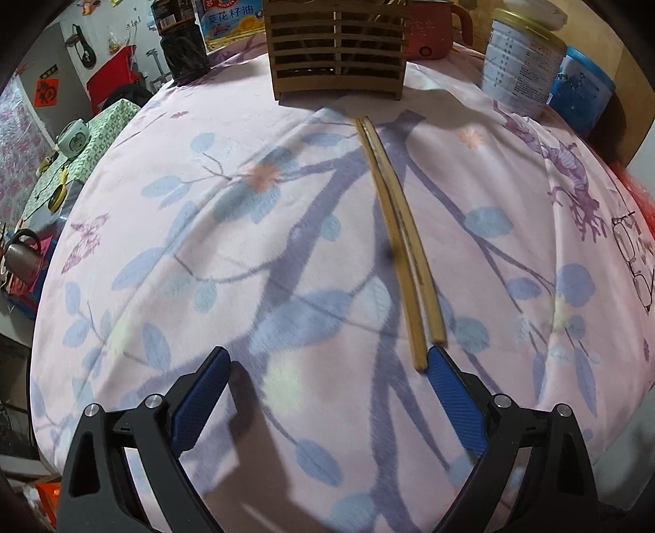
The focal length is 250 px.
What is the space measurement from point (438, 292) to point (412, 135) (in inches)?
5.93

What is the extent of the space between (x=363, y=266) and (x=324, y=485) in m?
0.12

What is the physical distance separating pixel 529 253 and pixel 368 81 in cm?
22.7

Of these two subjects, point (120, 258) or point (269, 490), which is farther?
point (120, 258)

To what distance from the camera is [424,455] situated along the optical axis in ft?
0.30

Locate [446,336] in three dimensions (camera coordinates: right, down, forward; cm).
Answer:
(6.0, 2.9, 11.8)

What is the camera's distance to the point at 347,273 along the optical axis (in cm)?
13.5

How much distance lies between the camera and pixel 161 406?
2.46 inches

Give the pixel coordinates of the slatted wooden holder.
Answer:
(338, 53)

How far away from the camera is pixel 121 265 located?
142 millimetres

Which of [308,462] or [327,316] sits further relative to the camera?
[327,316]

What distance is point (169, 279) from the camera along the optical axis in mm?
135

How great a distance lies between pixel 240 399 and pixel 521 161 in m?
0.31

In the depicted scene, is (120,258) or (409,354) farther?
(120,258)

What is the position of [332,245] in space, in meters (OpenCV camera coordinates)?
(0.002, -0.019, 0.143)

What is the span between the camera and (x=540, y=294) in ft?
0.41

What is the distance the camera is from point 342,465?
0.09 m

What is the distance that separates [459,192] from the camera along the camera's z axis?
160 mm
